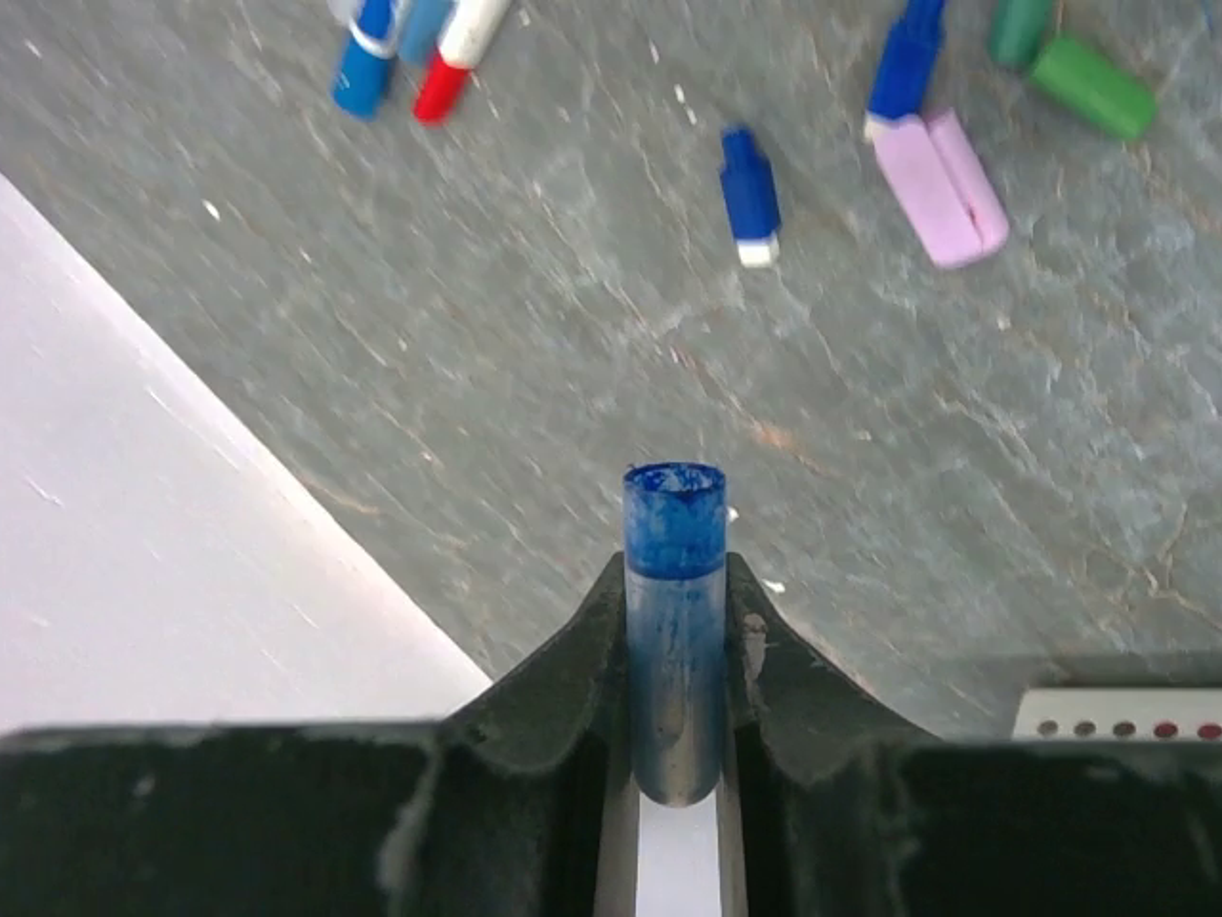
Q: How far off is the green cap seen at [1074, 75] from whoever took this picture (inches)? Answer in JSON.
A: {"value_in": 7.6}
